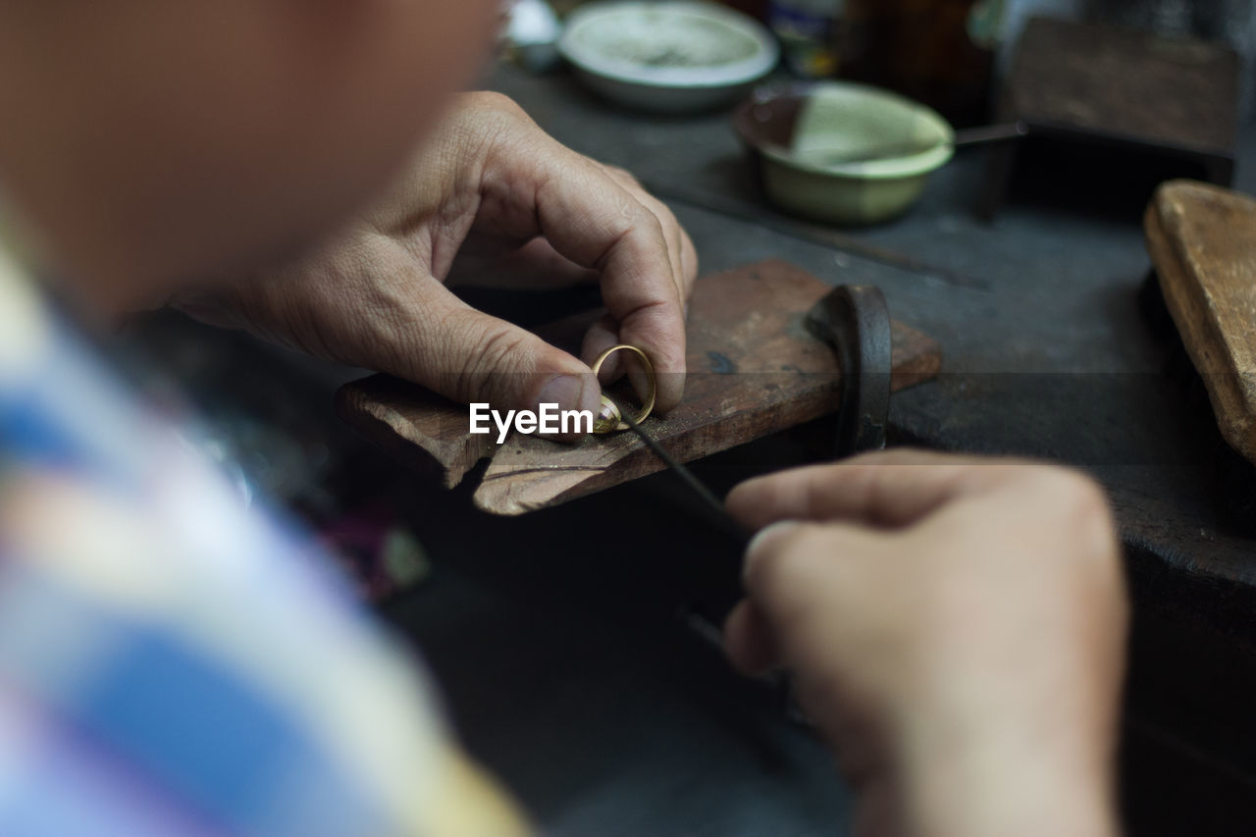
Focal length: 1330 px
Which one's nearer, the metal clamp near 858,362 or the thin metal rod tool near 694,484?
The thin metal rod tool.
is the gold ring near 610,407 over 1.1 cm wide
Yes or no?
Yes.
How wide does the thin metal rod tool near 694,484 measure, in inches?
0.1 in.
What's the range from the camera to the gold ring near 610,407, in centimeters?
33.0 cm.
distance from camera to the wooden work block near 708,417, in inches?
13.4 in.
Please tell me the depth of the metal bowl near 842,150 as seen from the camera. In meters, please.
0.515 m.
